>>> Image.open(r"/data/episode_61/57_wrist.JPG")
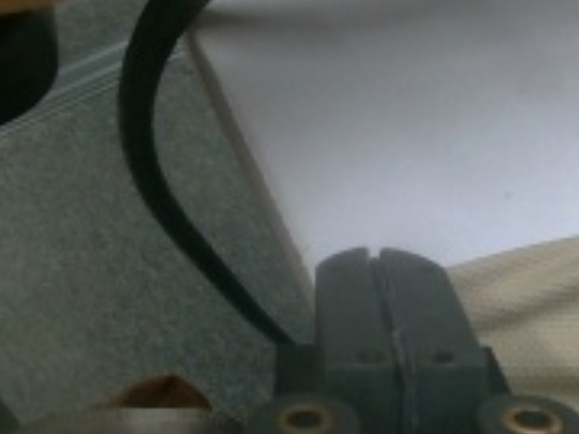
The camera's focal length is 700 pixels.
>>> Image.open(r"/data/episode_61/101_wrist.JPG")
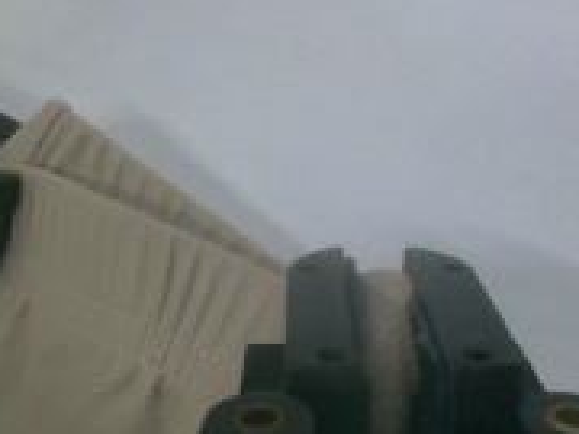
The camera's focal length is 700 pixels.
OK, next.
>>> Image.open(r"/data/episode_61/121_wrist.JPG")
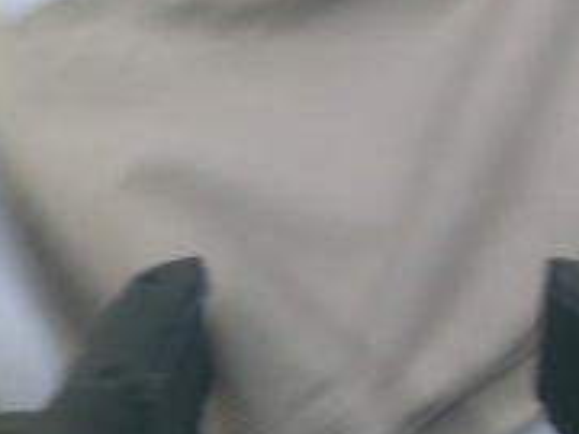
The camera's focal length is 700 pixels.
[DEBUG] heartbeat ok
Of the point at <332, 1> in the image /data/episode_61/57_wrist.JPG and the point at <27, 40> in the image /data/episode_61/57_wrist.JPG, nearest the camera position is the point at <27, 40> in the image /data/episode_61/57_wrist.JPG.
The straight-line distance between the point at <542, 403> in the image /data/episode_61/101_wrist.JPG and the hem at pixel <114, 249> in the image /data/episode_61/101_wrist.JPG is 0.083 m.
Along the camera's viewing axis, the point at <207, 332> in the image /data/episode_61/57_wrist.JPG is 0.983 m out.
